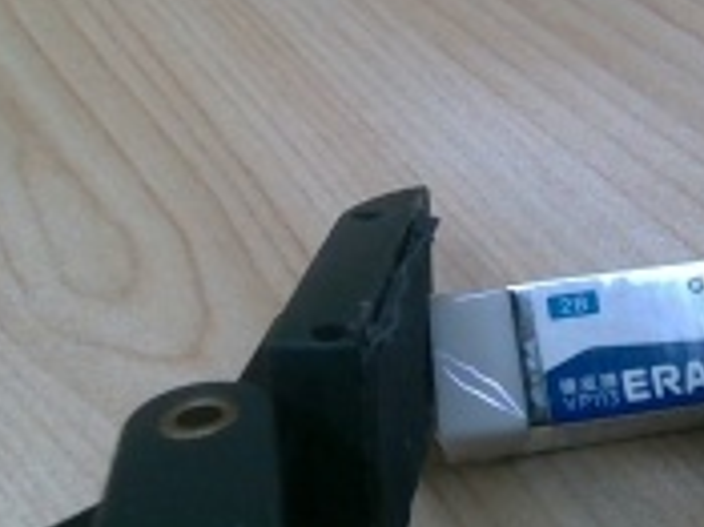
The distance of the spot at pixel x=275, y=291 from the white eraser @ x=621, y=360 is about 5.2 cm.
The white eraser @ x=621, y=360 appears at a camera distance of 8.1 cm.
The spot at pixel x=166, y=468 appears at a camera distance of 6.1 cm.
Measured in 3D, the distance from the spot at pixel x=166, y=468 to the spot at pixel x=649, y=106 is 8.9 cm.
